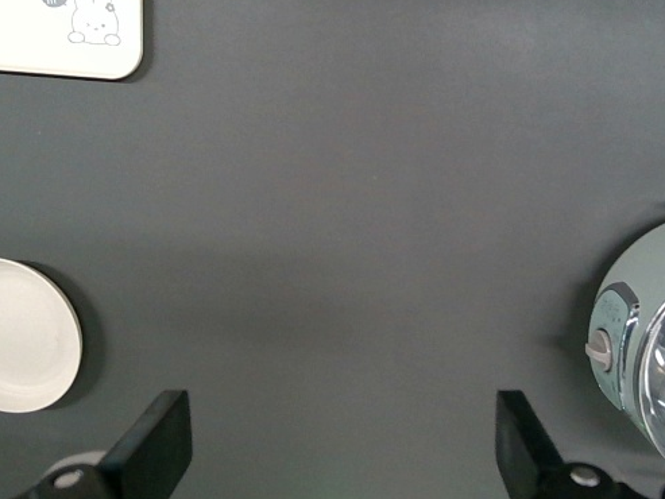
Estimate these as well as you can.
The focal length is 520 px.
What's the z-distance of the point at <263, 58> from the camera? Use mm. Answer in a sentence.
The point at <263, 58> appears at a camera distance of 550mm.
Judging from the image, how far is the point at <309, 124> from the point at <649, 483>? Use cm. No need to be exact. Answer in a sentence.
Measured point to point, the point at <309, 124> and the point at <649, 483> are 57cm apart.
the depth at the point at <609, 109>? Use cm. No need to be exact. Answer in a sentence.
The point at <609, 109> lies at roughly 51cm from the camera.
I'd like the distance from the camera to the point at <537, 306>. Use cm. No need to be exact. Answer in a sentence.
The point at <537, 306> sits 57cm from the camera.
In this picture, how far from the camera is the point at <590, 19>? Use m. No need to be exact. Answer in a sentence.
The camera sees the point at <590, 19> at a depth of 0.49m.
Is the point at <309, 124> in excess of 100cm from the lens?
no
